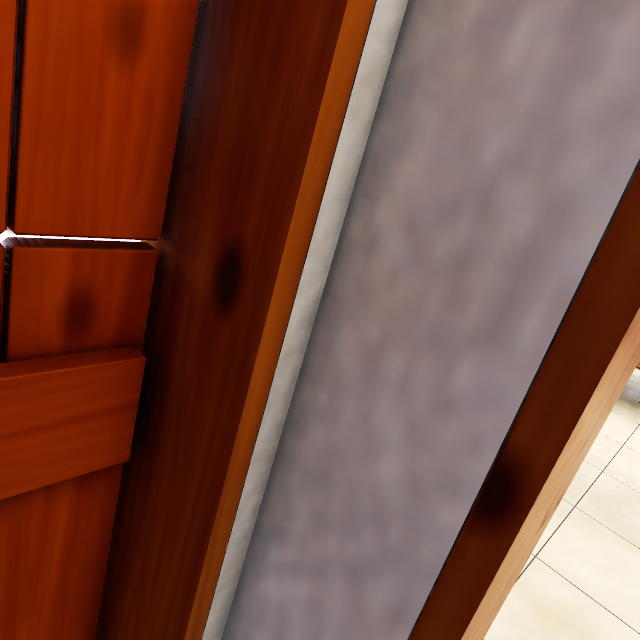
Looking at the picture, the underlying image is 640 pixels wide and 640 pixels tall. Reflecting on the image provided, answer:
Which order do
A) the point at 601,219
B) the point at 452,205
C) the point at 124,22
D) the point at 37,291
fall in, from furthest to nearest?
the point at 37,291 > the point at 124,22 > the point at 452,205 > the point at 601,219

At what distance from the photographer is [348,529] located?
33.4cm

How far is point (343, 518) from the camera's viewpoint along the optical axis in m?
0.336

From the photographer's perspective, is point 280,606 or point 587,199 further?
point 280,606

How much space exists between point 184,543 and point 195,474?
0.065 metres

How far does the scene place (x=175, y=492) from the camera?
39.4 centimetres

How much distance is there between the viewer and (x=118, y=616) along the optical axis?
486 mm

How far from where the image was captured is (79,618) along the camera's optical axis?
483mm

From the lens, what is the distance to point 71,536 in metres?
0.430

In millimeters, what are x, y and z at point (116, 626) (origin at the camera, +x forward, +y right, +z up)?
(492, -204, -307)

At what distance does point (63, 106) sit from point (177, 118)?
7.3 cm

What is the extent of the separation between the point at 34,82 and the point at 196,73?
10.2 centimetres

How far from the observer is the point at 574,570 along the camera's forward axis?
1768 mm

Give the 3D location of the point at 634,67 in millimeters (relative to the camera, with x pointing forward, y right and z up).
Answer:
(205, 132, 106)

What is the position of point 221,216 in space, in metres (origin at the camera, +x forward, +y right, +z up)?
(0.325, -0.065, 0.069)

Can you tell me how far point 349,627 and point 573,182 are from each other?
1.032ft

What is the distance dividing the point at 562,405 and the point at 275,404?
188 mm

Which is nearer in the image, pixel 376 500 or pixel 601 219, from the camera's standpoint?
pixel 601 219

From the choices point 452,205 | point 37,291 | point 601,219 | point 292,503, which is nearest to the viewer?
point 601,219

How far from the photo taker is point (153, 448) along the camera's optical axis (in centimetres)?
41.2

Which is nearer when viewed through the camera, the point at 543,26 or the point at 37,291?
the point at 543,26

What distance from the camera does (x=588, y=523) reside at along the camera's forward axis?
6.758 ft

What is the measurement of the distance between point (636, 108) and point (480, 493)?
0.653 feet
